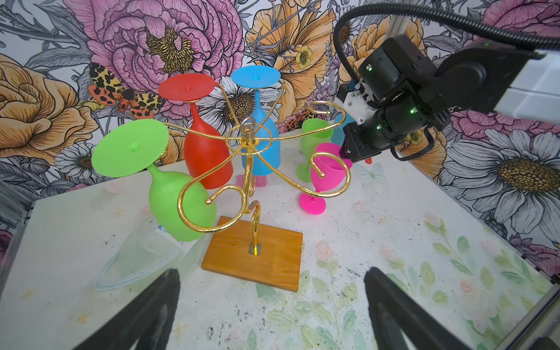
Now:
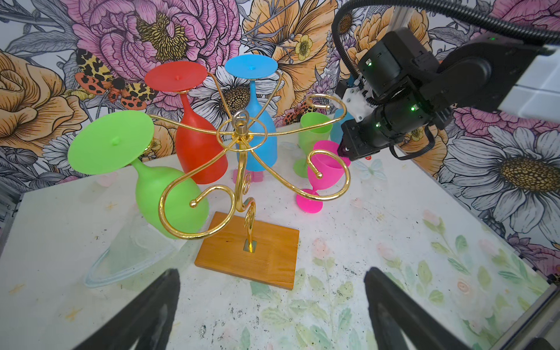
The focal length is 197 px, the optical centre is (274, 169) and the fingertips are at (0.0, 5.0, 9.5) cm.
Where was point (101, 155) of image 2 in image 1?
[121, 159]
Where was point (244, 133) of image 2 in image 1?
[251, 138]
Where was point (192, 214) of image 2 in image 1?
[205, 213]
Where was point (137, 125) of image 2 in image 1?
[153, 132]
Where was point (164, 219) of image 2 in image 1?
[183, 215]
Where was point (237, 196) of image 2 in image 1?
[245, 197]
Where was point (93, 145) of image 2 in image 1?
[114, 150]
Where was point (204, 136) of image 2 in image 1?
[212, 142]
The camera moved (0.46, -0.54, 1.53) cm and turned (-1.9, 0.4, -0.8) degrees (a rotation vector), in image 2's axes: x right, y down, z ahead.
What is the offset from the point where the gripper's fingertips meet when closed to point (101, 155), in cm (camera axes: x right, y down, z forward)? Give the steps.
In image 1: (121, 159)
Lens distortion: small
Without the rotation = (121, 159) rotated by (1.9, -0.4, 0.8) degrees = (119, 150)
Parallax in x = 119 - 101 = 18 px
Pixels from centre = 119 - 274 = -155 px
Depth = (focal length * move right - pixels from centre * move ahead) / parallax = (197 * 0.46 - (-155) * 1.53) / 18 = (90.62 - (-237.15)) / 18 = 327.77 / 18 = 18.2 cm
Right of the camera = (x - centre x) * depth / focal length = (101 - 274) * 18.2 / 197 = -16.0 cm
Down from the camera = (y - centre y) * depth / focal length = (155 - 169) * 18.2 / 197 = -1.3 cm
Offset = (right, down, depth) - fingertips = (-16.0, -1.3, 18.2) - (0.0, 5.0, 9.5) = (-16.0, -6.3, 8.7) cm
Between the fingers? no
